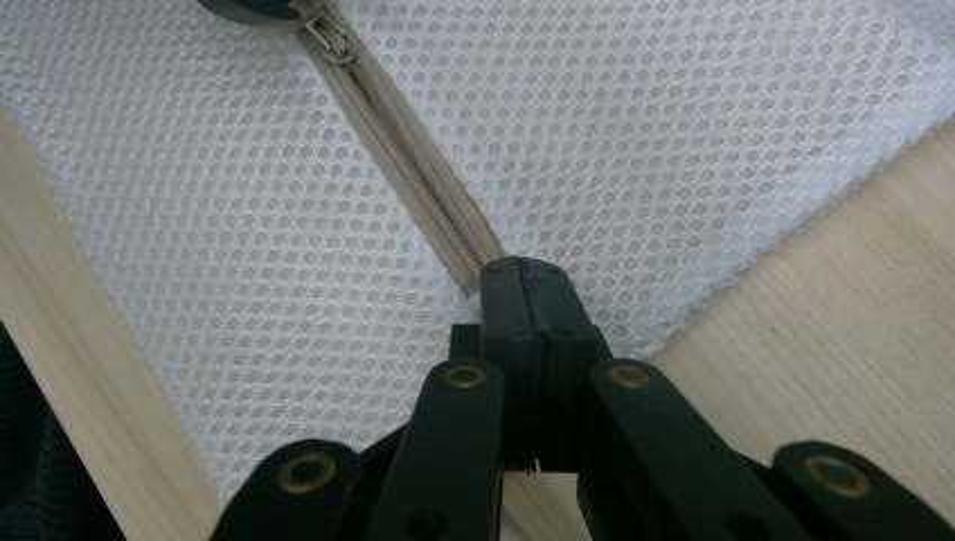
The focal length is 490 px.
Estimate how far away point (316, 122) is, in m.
0.12
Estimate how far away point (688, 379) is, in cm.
10.9
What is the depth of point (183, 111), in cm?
12.5
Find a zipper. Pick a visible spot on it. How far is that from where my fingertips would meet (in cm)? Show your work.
Where the fingertips would meet: at (515, 298), depth ≈ 11.2 cm
Zipper: at (429, 192), depth ≈ 11.7 cm
Forward = object depth - fingertip depth = 11.7 - 11.2 = 0.5 cm
Right of the fingertips ≈ -2.0 cm
Down from the fingertips ≈ -2.5 cm
Total distance = √(forward² + right² + down²) = √(0.5² + (-2.0)² + (-2.5)²) = 3.2 cm
